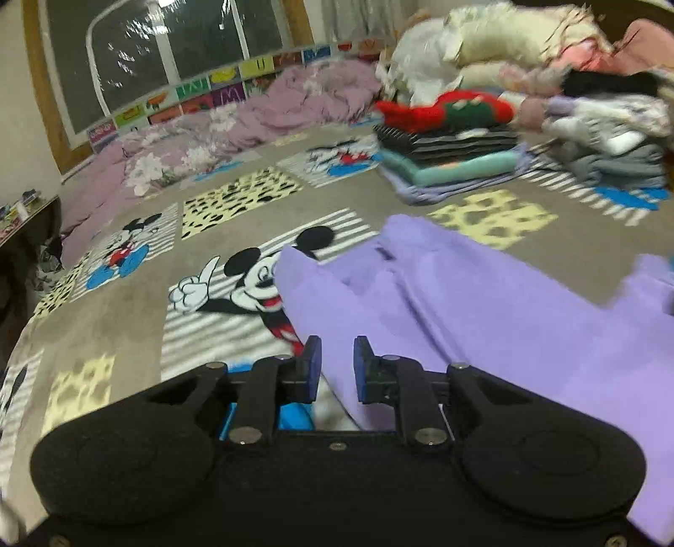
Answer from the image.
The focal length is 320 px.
In this image, the depth of the purple garment at x=484, y=303 is roughly 24.5 cm.
Looking through the camera, the cartoon blanket at x=126, y=312 is about 40.4 cm away.
Measured point to point, the purple garment at x=484, y=303 and pixel x=366, y=461 are 22.4 cm apart.
In camera coordinates, pixel x=151, y=142 has a depth of 115.2 cm.
From the cartoon blanket at x=126, y=312 to pixel x=151, y=142 it is 112.1 cm.
Measured from the camera, pixel x=72, y=325 is 41.2 cm away.
Measured from the camera, pixel x=366, y=461 is 5.5 cm away.
From where the picture was taken, pixel x=192, y=34 is about 114.6 cm away.
